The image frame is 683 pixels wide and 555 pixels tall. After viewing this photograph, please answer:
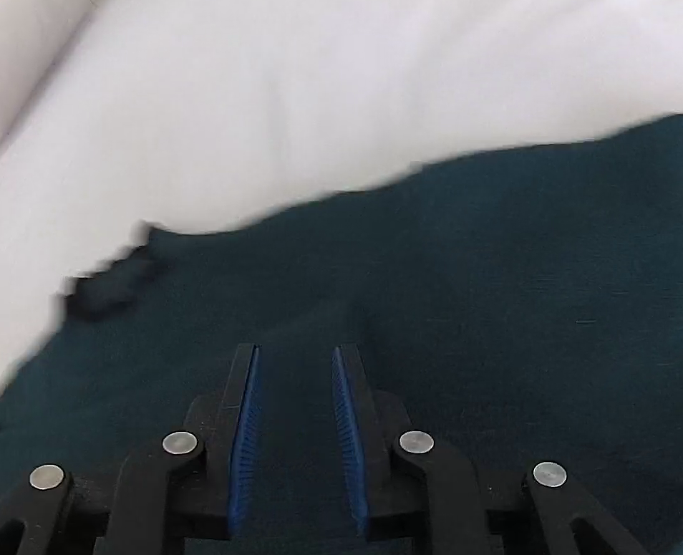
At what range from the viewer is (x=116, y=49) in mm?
658

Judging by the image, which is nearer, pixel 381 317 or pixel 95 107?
pixel 381 317

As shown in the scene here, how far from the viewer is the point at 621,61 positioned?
0.19 meters

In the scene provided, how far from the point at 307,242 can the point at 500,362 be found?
0.11 metres

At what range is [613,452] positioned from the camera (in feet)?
0.41

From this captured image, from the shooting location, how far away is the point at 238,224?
0.27m

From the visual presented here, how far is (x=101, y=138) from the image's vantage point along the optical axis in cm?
45.9

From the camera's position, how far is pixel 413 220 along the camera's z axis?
0.20m

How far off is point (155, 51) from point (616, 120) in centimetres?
58.6

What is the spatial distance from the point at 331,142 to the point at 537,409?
7.63 inches

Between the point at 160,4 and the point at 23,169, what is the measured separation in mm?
402

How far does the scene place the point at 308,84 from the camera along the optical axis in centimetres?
30.4

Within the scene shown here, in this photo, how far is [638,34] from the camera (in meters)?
0.18

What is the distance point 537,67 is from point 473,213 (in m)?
0.10

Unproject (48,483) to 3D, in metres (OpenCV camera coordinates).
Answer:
(-0.053, 0.040, 0.062)

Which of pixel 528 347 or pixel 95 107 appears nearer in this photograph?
pixel 528 347

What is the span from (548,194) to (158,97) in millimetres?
422

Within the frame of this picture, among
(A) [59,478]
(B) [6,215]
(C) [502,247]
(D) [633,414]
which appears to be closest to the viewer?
(A) [59,478]

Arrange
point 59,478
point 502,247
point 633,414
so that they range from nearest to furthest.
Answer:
point 59,478 < point 633,414 < point 502,247

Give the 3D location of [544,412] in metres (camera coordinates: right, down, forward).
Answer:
(0.075, 0.050, 0.144)

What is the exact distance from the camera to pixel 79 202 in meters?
0.40

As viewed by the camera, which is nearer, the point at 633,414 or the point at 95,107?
the point at 633,414

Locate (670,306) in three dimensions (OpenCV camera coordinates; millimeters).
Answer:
(129, 14, 137)
